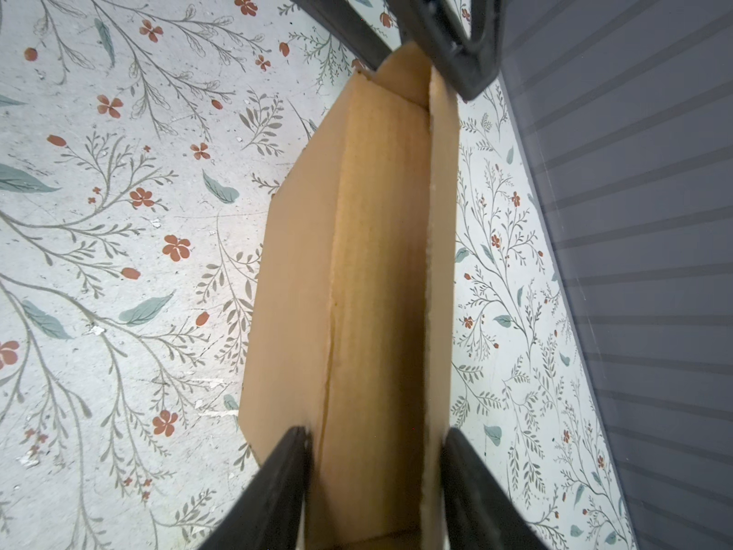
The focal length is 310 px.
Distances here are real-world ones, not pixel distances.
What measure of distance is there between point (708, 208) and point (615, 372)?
0.790 ft

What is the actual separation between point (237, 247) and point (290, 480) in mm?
184

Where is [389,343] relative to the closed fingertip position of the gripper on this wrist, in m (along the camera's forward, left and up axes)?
(0.008, -0.006, 0.027)

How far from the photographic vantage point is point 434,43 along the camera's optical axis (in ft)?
0.273

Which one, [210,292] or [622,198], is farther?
[622,198]

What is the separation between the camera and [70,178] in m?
0.189

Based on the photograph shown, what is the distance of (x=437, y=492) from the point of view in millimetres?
83

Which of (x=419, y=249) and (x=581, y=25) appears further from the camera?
(x=581, y=25)

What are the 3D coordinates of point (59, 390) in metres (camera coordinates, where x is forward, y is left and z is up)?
(0.178, 0.171, -0.060)

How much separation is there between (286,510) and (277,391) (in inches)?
2.58

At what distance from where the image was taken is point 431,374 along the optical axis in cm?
9.0

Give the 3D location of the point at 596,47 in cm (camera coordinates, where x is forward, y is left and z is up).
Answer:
(36.3, -28.1, 25.9)

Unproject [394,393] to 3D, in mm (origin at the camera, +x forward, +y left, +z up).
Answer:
(102, -9, -36)

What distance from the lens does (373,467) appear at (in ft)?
0.313

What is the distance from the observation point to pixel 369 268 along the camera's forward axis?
104 mm

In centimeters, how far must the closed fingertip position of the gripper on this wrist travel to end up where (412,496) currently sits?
2.2

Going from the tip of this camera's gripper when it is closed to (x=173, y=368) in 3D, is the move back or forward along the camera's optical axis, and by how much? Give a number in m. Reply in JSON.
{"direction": "forward", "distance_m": 0.110}

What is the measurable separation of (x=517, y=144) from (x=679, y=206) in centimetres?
19.8

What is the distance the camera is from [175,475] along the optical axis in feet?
0.656

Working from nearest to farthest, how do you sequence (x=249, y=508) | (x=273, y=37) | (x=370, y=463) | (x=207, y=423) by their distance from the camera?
(x=249, y=508) < (x=370, y=463) < (x=207, y=423) < (x=273, y=37)

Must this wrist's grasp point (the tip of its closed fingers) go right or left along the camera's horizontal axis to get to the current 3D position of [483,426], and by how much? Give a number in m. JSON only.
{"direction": "right", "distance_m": 0.124}

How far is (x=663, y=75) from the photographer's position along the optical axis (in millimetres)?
324

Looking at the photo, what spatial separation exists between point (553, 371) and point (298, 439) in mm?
425

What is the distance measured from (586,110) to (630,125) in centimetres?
5.5

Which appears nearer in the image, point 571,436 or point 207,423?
point 207,423

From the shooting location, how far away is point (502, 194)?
1.301 feet

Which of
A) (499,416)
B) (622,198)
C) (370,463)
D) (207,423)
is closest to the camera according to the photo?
(370,463)
